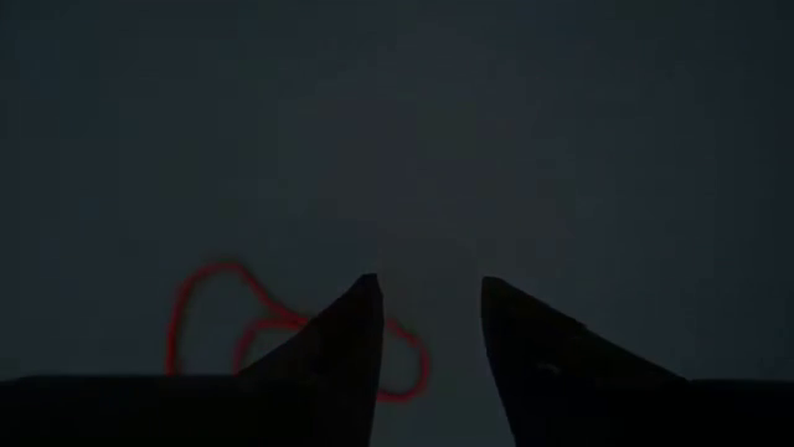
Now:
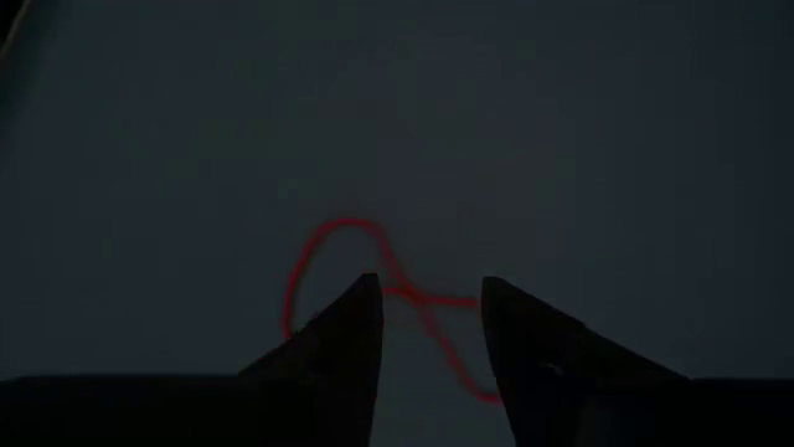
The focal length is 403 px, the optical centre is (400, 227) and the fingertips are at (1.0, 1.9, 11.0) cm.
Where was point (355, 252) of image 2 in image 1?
[235, 300]
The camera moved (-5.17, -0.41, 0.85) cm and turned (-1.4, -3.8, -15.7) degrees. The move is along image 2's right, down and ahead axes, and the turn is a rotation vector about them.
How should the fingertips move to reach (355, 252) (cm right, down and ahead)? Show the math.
In image 1: (235, 300)
Lens distortion: small
Without the rotation = (235, 300) rotated by (1.4, 3.8, 15.7) degrees = (254, 246)
Parallax in x = 254 - 355 = -101 px
Pixels from centre = 254 - 400 = -146 px
Depth = (focal length * move right - pixels from centre * move ahead) / parallax = (403 * (-5.17) - (-146) * 0.85) / (-101) = (-2083.51 - (-124.1)) / (-101) = -1959.41 / (-101) = 19.4 cm
Right of the camera = (x - centre x) * depth / focal length = (355 - 400) * 19.4 / 403 = -2.2 cm
Down from the camera = (y - centre y) * depth / focal length = (252 - 227) * 19.4 / 403 = 1.2 cm
Offset = (right, down, depth) - fingertips = (-2.2, 1.2, 19.4) - (1.0, 1.9, 11.0) = (-3.2, -0.7, 8.4) cm
Between the fingers? no
